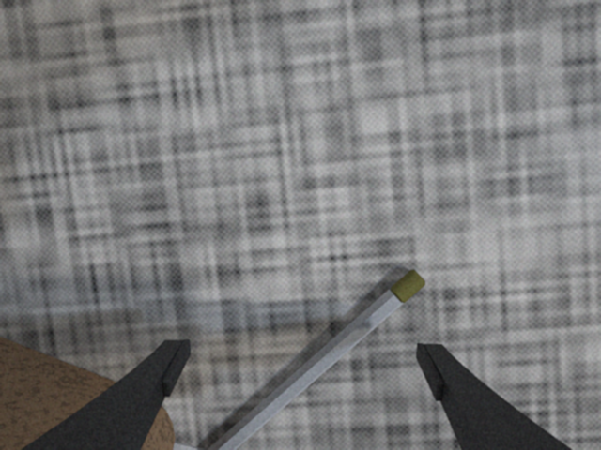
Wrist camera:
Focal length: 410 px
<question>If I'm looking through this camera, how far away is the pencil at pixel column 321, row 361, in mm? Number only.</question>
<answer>168</answer>
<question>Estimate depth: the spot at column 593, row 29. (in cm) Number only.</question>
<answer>15.8</answer>
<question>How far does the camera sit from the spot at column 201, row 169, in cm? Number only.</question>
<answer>17.2</answer>
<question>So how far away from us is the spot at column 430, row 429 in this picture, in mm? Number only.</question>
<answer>178</answer>
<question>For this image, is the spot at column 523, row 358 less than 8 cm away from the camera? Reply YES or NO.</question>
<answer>NO</answer>
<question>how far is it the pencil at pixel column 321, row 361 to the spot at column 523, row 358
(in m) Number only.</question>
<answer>0.085</answer>
